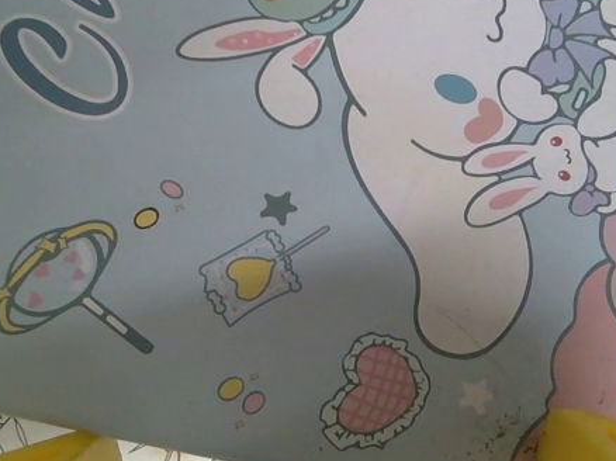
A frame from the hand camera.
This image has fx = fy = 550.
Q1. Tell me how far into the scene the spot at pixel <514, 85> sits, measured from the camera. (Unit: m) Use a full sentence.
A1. The spot at pixel <514, 85> sits 0.103 m from the camera.

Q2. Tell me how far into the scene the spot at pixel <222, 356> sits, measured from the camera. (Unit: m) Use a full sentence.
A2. The spot at pixel <222, 356> sits 0.089 m from the camera.

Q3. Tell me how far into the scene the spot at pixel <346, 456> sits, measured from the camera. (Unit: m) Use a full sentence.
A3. The spot at pixel <346, 456> sits 0.088 m from the camera.

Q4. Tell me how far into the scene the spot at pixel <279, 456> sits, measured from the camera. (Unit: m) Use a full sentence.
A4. The spot at pixel <279, 456> sits 0.087 m from the camera.

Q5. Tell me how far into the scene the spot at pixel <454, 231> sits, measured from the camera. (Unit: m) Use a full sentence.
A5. The spot at pixel <454, 231> sits 0.096 m from the camera.

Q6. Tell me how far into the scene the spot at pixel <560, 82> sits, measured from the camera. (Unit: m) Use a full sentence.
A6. The spot at pixel <560, 82> sits 0.104 m from the camera.

